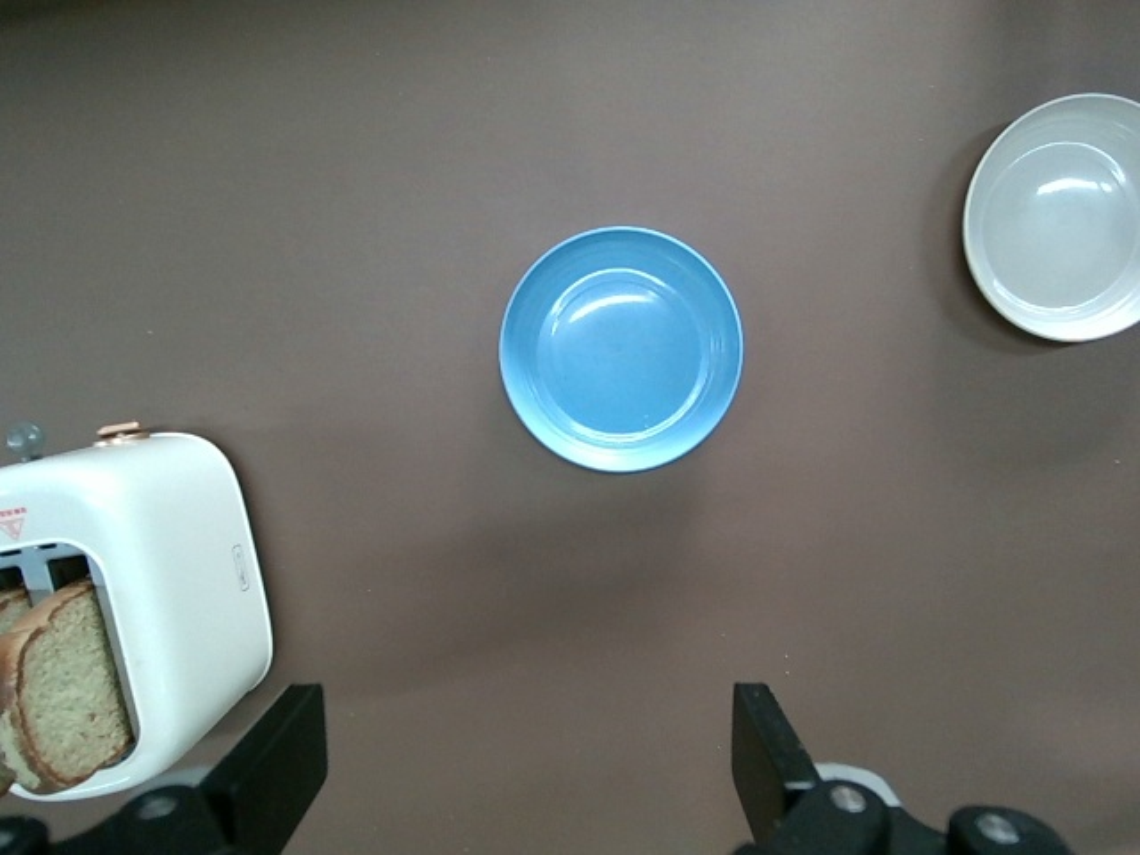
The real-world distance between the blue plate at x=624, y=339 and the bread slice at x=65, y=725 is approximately 0.46 m.
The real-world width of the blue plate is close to 0.20 m.
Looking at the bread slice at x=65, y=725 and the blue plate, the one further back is the blue plate.
